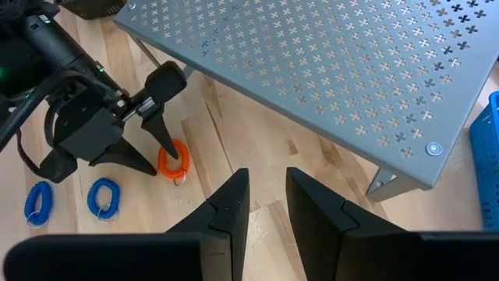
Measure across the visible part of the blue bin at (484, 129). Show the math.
Actual size ≈ 12.5 cm
Edges: (484, 109), (484, 225)
Apparent size = 225 - 109 = 116 px
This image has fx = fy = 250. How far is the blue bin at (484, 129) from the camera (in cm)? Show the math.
Depth = focal length · actual size / apparent size = 250 · 12.5 / 116 = 26.9 cm
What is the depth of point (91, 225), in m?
0.340
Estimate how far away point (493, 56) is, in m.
0.186
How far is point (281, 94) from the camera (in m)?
0.203
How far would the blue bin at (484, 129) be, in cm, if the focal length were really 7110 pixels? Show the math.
Depth = focal length · actual size / apparent size = 7110 · 12.5 / 116 = 766.2 cm
